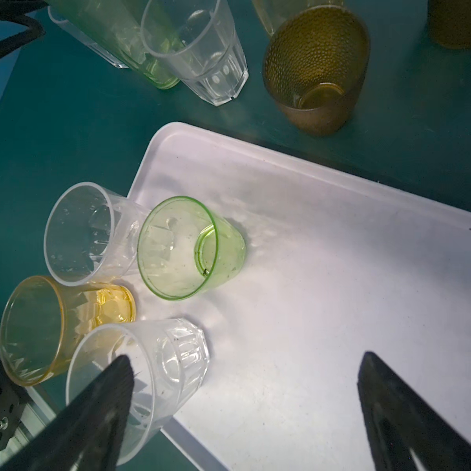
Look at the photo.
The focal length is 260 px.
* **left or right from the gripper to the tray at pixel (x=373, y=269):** Right
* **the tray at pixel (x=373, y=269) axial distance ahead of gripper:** 117 mm
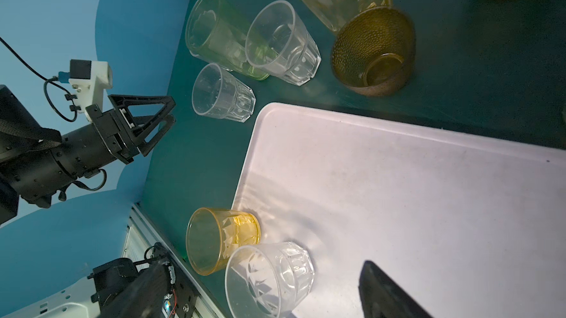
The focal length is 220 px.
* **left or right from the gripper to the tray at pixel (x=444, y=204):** Right
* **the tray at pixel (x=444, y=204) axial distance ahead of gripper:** 108 mm
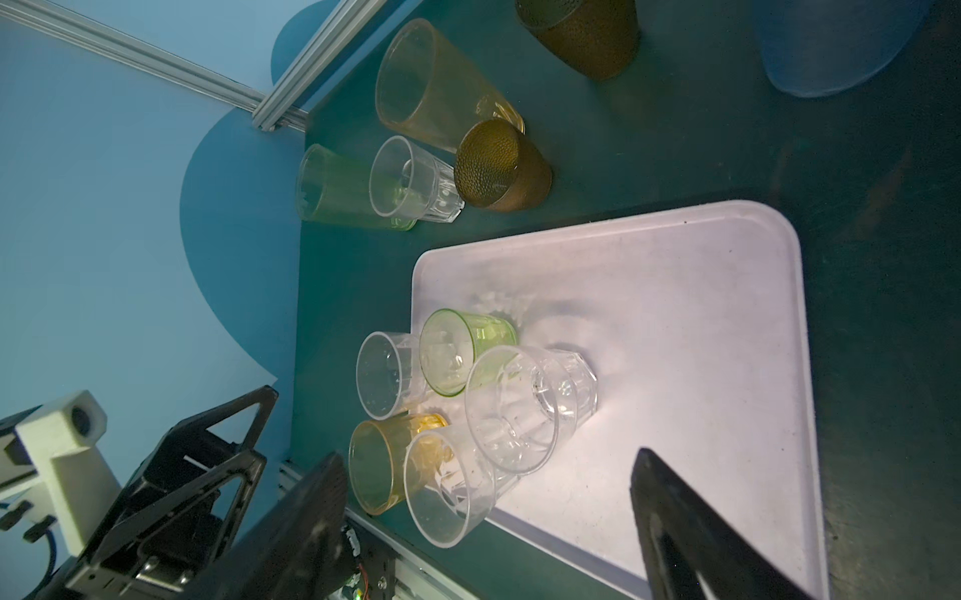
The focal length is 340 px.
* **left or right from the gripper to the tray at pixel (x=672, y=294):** Right
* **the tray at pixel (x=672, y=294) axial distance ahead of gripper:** 166 mm
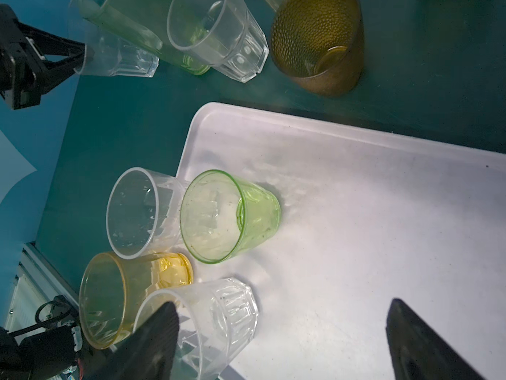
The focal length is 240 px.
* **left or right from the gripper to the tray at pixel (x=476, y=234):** Right
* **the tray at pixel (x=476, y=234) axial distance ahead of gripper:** 87 mm
